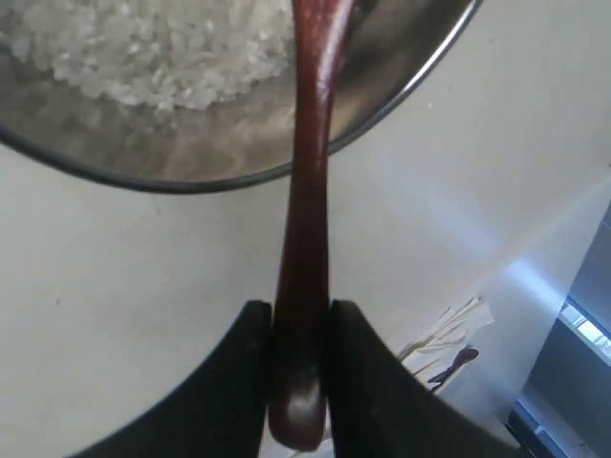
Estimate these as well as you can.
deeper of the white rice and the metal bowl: metal bowl
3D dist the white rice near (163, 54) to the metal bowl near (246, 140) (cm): 3.2
